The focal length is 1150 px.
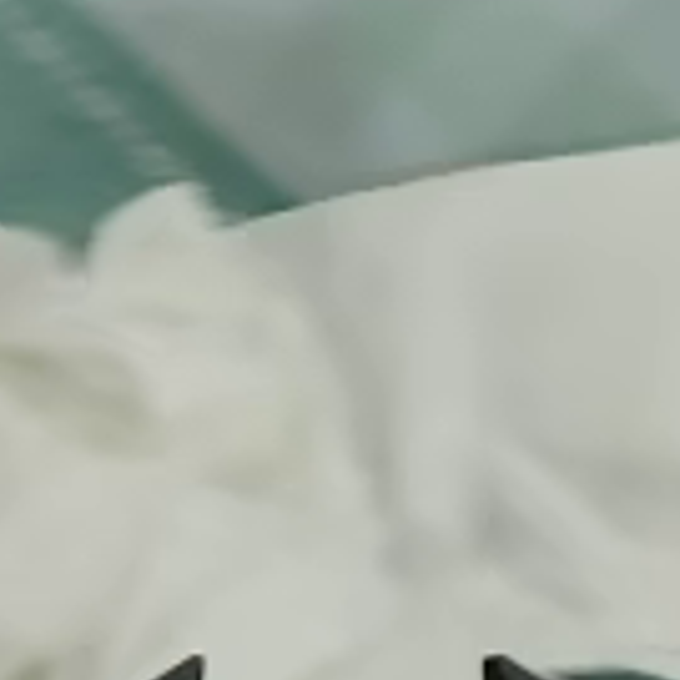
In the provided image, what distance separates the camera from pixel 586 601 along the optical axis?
320 millimetres

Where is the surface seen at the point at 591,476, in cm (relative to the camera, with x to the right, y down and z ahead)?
(7.1, 3.8, 32.5)

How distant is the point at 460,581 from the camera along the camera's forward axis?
33.4 cm

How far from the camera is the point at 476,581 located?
333mm

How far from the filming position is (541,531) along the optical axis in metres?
0.326

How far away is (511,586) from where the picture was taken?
330 mm

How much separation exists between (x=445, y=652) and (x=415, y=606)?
16 mm

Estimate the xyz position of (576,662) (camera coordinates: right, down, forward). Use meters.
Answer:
(0.067, 0.091, 0.318)

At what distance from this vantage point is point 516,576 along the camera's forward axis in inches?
12.99

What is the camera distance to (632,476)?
1.050 feet

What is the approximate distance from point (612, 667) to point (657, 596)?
23 millimetres

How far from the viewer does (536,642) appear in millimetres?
324

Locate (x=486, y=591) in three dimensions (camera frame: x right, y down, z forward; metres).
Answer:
(0.043, 0.074, 0.332)

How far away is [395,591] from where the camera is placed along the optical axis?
1.116 feet

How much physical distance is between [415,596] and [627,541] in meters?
0.064
